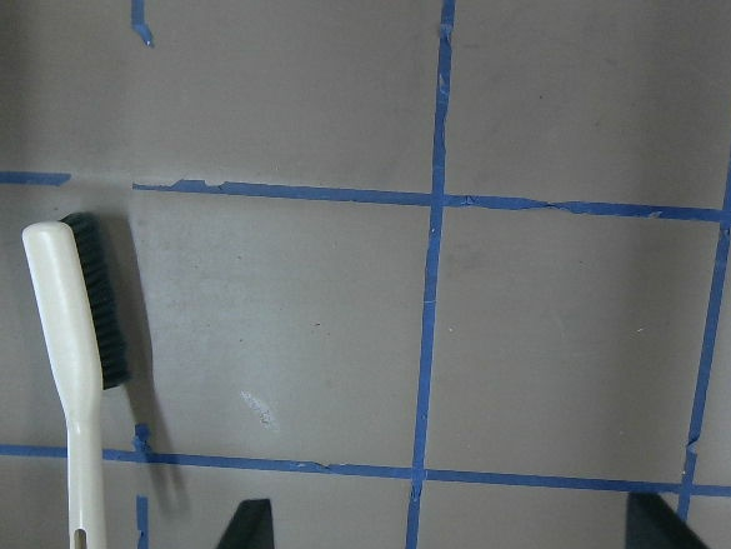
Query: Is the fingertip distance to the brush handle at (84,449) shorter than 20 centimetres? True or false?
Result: false
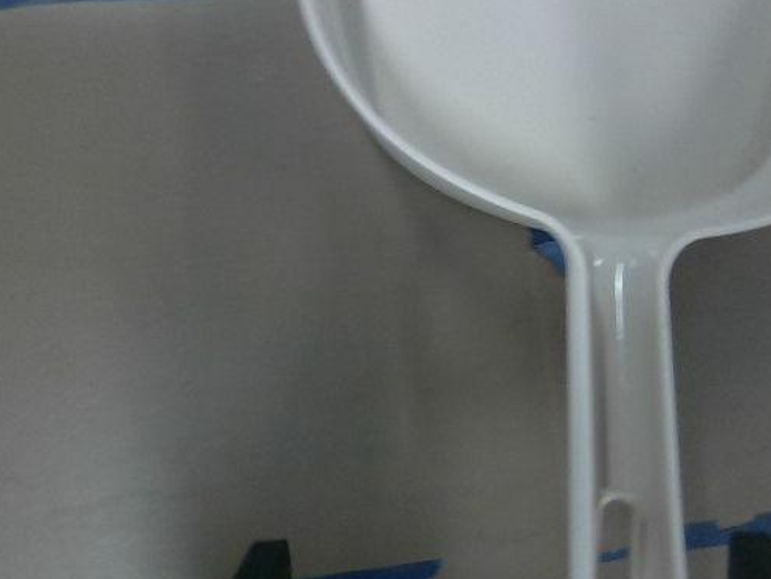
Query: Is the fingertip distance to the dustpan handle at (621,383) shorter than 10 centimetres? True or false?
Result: true
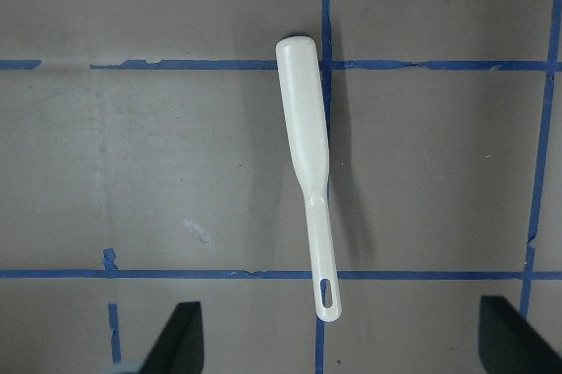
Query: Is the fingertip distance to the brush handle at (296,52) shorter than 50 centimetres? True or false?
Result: true
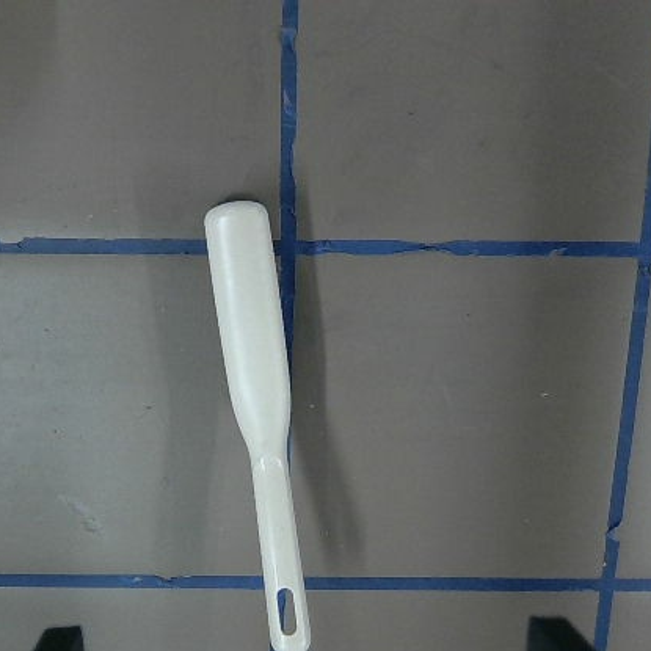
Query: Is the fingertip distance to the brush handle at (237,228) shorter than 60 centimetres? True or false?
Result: true
